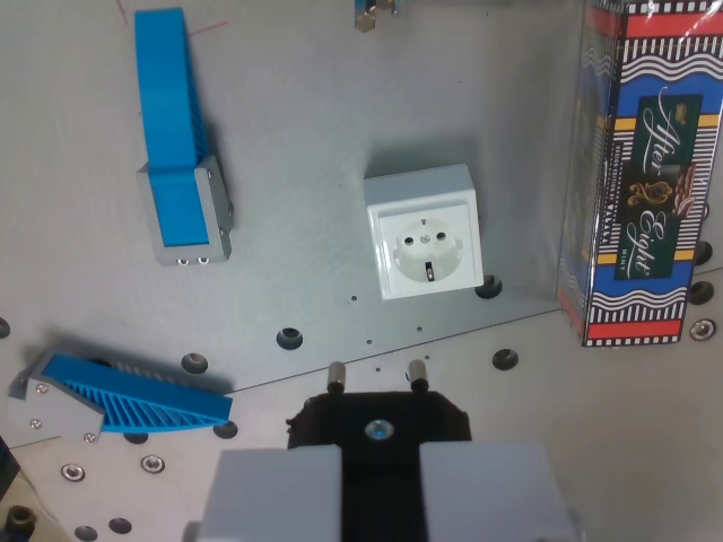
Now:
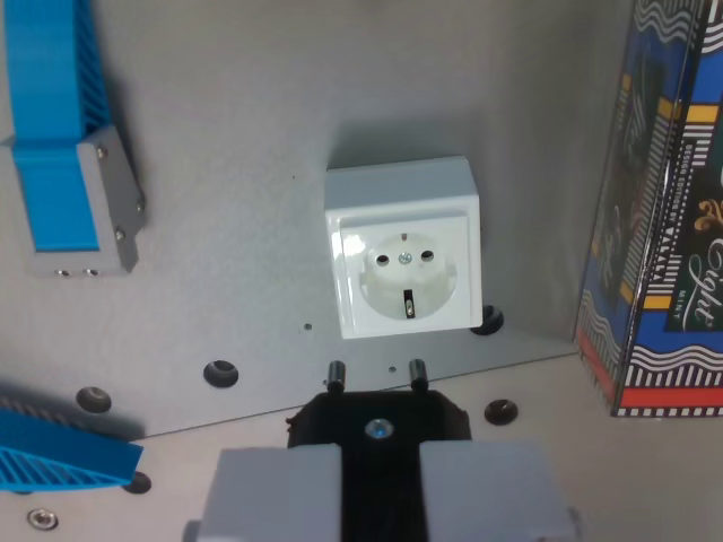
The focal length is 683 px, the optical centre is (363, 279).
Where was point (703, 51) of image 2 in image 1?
[621, 81]
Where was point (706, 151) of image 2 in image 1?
[630, 150]
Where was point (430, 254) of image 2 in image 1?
[443, 235]
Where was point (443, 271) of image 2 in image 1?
[453, 246]
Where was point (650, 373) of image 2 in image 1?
[607, 312]
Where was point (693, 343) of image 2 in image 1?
[636, 288]
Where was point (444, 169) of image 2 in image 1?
[450, 173]
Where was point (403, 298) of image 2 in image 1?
[425, 268]
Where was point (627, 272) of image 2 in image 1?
[585, 239]
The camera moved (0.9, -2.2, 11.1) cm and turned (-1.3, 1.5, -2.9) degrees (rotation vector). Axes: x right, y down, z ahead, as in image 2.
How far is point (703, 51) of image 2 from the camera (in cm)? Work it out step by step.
In image 1: (621, 81)
Lens distortion: small
Corrected for the turn = (621, 81) rotated by (1.3, -1.5, 2.9) degrees = (612, 79)
Parallax in x = 612 - 703 = -91 px
Pixels from centre = 612 - 363 = 249 px
Depth = (focal length · move right - pixels from centre · move ahead) / parallax = (683 · 0.9 - 249 · 11.1) / (-91) = (614.7 - 2763.9) / (-91) = -2149.2 / (-91) = 23.6 cm
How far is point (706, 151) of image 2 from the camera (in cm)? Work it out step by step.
In image 1: (630, 150)
Lens distortion: small
Corrected for the turn = (630, 150) rotated by (1.3, -1.5, 2.9) degrees = (617, 148)
Parallax in x = 617 - 706 = -89 px
Pixels from centre = 617 - 363 = 254 px
Depth = (focal length · move right - pixels from centre · move ahead) / parallax = (683 · 0.9 - 254 · 11.1) / (-89) = (614.7 - 2819.4) / (-89) = -2204.7 / (-89) = 24.8 cm
